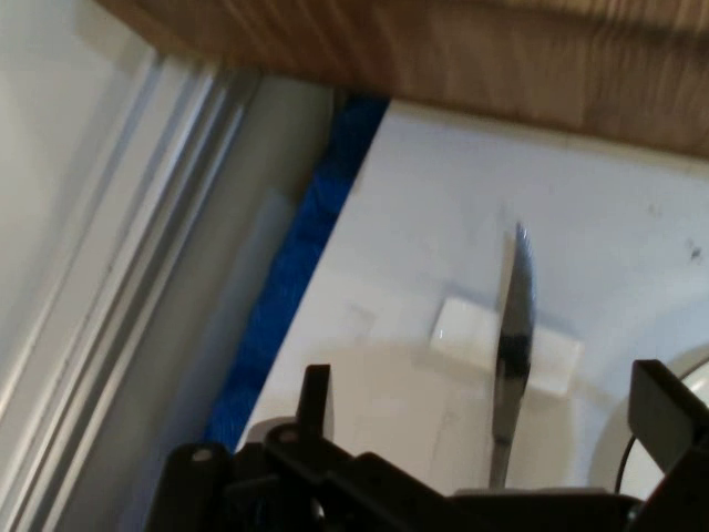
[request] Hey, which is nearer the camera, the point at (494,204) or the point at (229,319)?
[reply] the point at (494,204)
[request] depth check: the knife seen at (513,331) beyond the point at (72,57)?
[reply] no
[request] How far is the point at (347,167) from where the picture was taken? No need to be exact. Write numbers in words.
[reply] twenty-four inches
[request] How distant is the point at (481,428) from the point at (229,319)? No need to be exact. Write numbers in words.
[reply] thirteen inches
